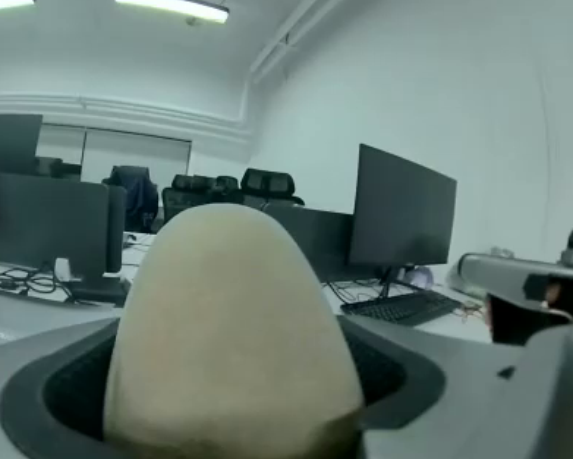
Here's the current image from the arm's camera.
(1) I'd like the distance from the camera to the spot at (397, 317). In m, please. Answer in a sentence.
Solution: The camera is 0.57 m from the spot at (397, 317).
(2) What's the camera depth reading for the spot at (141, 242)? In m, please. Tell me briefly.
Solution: Roughly 0.81 m.
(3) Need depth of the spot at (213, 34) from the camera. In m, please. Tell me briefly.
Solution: Looks like 2.20 m.
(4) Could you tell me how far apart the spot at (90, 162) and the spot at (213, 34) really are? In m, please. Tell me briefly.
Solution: ~2.62 m
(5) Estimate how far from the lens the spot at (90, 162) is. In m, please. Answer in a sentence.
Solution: I'd say 2.35 m.
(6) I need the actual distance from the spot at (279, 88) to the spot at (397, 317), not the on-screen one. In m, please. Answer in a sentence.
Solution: The distance is about 3.01 m.
